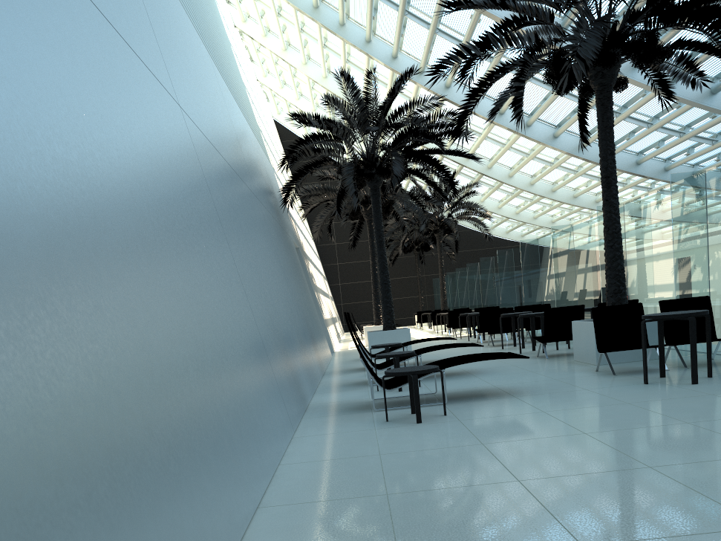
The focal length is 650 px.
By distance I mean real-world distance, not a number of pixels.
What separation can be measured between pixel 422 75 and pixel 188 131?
16.8 metres

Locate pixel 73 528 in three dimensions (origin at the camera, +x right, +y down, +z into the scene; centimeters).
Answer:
(-81, 72, 173)

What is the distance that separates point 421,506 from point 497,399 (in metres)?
3.87

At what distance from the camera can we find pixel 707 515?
2928 millimetres

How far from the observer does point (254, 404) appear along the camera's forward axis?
484 cm

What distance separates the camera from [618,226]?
10099mm

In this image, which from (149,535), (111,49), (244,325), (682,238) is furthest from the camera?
(682,238)

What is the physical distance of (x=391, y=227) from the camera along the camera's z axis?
2882 cm

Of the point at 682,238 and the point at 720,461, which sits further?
the point at 682,238

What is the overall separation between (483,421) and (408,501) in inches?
96.7

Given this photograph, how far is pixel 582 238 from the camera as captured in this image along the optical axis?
14.7 metres

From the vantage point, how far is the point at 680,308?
29.1ft

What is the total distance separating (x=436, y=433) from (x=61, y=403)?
408 cm

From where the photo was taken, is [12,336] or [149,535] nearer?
[12,336]

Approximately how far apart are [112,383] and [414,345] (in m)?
16.8

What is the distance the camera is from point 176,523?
246 centimetres

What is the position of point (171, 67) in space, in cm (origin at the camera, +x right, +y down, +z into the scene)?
(-184, -193, 680)

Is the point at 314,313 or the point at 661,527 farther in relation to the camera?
the point at 314,313

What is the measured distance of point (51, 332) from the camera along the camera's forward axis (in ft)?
6.85

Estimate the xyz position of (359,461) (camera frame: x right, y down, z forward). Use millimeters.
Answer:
(-7, 1443, 4770)

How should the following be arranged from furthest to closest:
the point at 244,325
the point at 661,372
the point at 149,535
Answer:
the point at 661,372
the point at 244,325
the point at 149,535

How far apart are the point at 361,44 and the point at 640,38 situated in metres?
13.6

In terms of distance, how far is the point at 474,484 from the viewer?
384 cm
